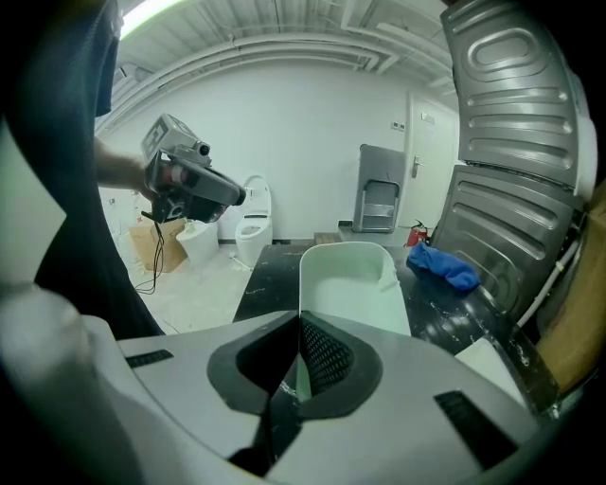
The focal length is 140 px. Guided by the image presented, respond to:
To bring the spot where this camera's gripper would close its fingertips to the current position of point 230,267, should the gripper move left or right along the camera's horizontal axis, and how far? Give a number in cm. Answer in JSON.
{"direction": "left", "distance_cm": 86.6}

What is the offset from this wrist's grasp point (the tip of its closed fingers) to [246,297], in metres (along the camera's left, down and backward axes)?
(0.075, 0.032, -0.088)

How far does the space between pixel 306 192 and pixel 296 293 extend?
1.752 m

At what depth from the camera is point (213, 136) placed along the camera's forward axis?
140.9cm

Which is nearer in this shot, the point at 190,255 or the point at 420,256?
the point at 420,256

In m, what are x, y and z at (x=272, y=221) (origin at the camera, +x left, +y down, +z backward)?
(0.418, -0.265, -1.944)

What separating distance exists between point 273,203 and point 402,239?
187.8 cm

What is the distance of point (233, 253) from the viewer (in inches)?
73.96

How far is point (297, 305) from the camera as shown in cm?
18.9

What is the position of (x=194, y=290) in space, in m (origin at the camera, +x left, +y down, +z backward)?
(1.135, 0.527, -1.254)

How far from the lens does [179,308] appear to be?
40.76 inches

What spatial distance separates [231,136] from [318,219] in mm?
1579

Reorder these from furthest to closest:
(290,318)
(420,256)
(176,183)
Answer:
(420,256), (176,183), (290,318)

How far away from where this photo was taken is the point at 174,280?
4.350 ft

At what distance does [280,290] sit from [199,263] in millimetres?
1959

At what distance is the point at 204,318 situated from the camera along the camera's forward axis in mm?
995

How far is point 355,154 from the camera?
64.02 inches

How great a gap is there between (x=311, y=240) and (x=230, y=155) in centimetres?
158.6

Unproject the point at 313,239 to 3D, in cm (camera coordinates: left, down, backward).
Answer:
(-16.9, -1.7, -211.4)

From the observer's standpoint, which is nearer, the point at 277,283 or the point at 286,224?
the point at 277,283

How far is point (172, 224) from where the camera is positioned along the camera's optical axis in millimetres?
1448

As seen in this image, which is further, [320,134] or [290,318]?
[320,134]

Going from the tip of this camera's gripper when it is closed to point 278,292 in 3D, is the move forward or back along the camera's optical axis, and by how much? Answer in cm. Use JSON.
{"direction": "forward", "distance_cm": 10.3}

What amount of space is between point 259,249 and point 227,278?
49.1 centimetres

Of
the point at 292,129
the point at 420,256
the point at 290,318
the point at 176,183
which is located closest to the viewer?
the point at 290,318

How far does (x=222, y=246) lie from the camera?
79.20 inches

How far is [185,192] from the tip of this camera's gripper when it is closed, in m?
0.228
